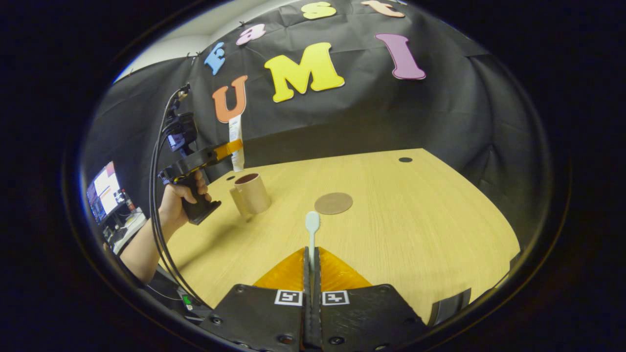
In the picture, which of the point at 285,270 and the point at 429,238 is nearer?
the point at 285,270

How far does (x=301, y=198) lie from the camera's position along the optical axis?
0.394 meters

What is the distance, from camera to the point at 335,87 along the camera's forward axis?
0.526 metres

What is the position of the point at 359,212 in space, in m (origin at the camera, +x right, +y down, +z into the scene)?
(0.087, 0.072, 0.292)

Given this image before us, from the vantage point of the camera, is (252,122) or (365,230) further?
(252,122)

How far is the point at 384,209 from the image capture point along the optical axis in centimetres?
28.0

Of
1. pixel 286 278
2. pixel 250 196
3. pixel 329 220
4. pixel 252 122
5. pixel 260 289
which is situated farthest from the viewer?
pixel 252 122

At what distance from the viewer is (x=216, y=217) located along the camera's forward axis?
373mm

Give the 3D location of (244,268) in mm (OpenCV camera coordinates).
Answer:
(-116, 164, 200)

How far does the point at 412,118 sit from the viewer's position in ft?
1.607

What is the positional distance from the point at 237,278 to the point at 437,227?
342 millimetres

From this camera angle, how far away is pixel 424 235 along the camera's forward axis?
0.622 feet

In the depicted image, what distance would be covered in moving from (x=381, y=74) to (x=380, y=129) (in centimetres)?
27.1

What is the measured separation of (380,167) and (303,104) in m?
0.435

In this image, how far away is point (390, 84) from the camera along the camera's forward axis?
440 mm

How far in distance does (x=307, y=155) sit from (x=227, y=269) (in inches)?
24.08

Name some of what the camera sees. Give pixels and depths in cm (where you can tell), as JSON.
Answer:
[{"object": "wooden desktop", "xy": [415, 220], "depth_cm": 22.8}, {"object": "cup", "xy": [252, 193], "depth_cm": 34.0}, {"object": "round brown coaster", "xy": [333, 203], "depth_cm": 34.3}, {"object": "toothbrush", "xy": [312, 230], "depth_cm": 14.4}, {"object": "toothpaste", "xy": [235, 126]}]

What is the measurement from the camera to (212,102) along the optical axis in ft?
2.510
